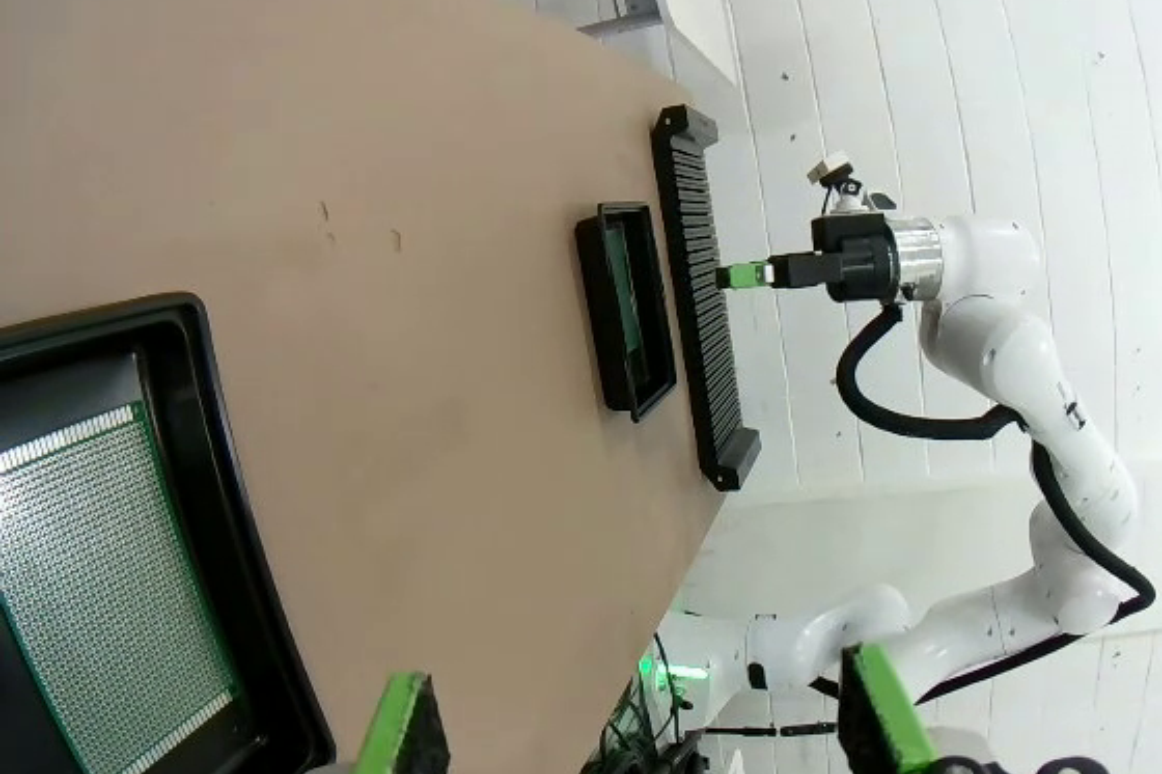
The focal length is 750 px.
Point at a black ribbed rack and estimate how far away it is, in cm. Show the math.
Pixel: (685, 131)
Opposite edges: (680, 105), (732, 488)
Apparent size = sqrt((732 - 680)^2 + (488 - 105)^2) = 387 px
Actual size: about 47.7 cm
Distance = focal length * actual size / apparent size = 750 * 47.7 / 387 = 92.4 cm
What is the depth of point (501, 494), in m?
0.473
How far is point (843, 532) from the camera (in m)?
2.114
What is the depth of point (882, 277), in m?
0.698
